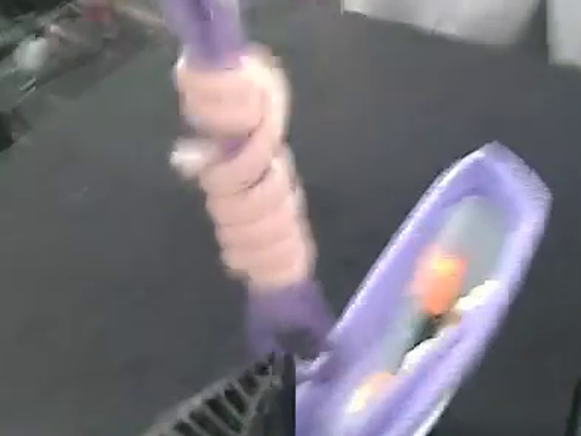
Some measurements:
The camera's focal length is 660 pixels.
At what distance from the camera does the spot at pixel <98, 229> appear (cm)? I'd estimate 52.3 centimeters.
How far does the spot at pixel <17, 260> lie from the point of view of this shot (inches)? About 20.7 inches.
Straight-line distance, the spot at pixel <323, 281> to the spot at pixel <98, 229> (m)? About 0.192 meters.
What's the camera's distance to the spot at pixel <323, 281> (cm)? I'd estimate 43.3 centimeters.
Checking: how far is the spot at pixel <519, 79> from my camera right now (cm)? The camera is 51.5 centimeters from the spot at pixel <519, 79>.
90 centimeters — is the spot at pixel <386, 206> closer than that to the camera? Yes
